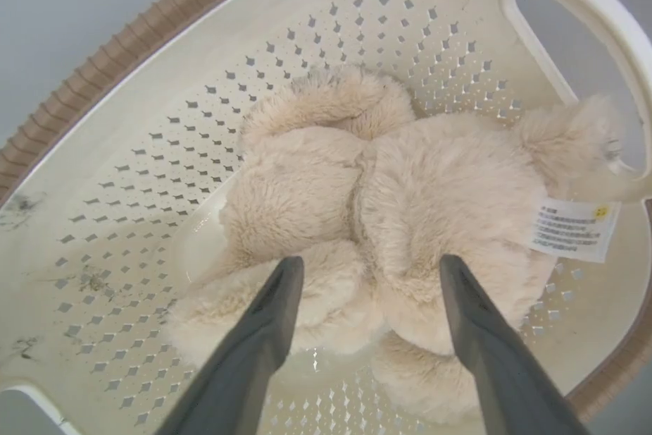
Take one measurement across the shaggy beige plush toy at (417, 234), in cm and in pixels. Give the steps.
True size ~ 17.8 cm
Opposite edges: (229, 190), (553, 267)
Apparent size = sqrt((553 - 229)**2 + (267 - 190)**2) = 333 px
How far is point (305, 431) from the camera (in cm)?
23.8
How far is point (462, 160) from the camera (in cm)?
16.4
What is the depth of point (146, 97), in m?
0.157
